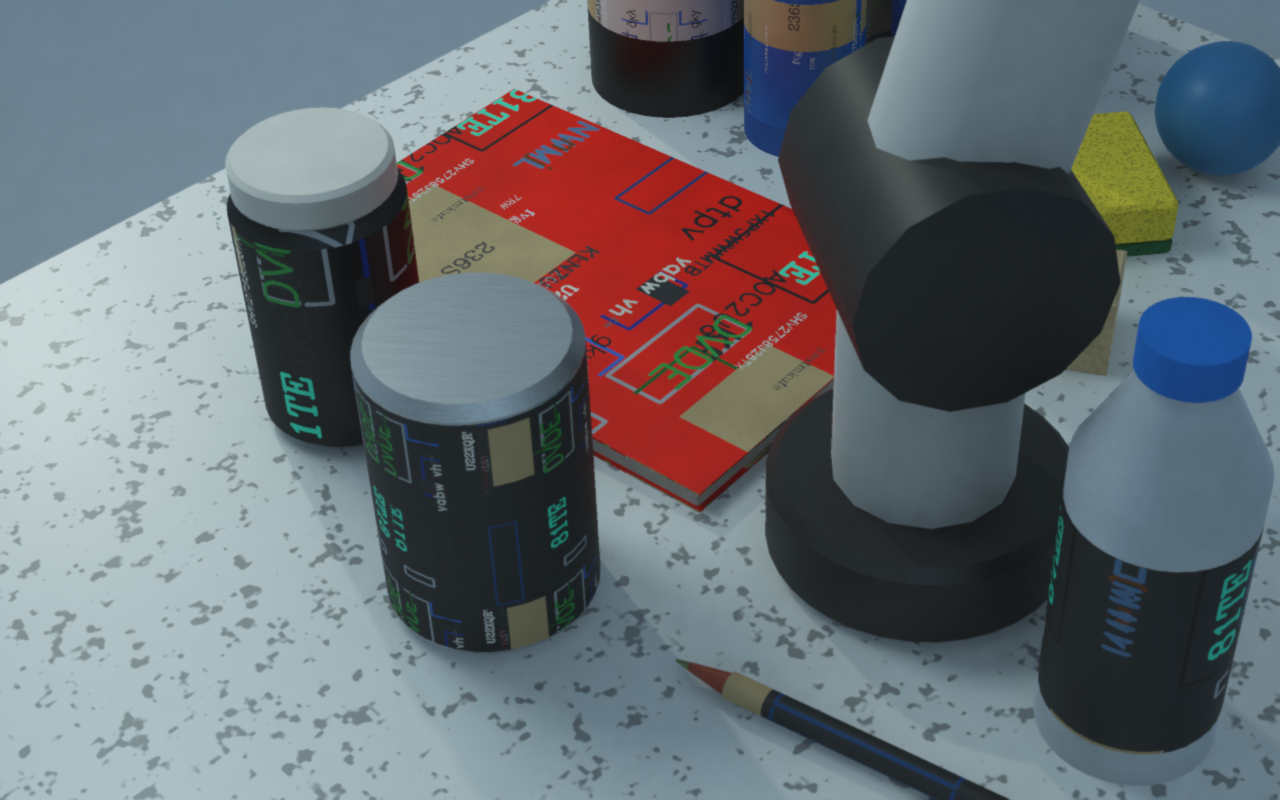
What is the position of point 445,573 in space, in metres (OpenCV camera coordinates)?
(-0.063, 0.056, 0.654)

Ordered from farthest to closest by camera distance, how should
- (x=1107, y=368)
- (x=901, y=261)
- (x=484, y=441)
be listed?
(x=1107, y=368) > (x=484, y=441) > (x=901, y=261)

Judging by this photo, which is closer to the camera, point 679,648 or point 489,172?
point 679,648

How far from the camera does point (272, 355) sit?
2.418ft

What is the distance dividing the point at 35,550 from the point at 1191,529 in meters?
0.405

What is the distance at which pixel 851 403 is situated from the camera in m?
0.657

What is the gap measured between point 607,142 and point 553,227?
6.7 centimetres

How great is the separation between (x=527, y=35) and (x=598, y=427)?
0.304 m

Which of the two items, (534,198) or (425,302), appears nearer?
(425,302)

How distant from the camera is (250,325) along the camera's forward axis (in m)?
0.743

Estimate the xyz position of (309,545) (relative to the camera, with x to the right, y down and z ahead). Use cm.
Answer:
(-11.8, 5.2, 72.5)

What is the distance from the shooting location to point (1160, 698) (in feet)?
1.985

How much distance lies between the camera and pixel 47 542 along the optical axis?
2.396 feet

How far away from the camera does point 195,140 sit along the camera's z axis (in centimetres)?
267.2

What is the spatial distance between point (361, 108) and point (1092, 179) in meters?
0.336

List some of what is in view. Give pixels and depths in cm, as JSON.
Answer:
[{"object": "jar", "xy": [316, 257], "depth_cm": 70.0}, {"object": "book", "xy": [642, 281], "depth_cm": 82.1}]

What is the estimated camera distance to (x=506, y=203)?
34.10 inches

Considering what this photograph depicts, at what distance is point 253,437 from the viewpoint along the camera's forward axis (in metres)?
0.770
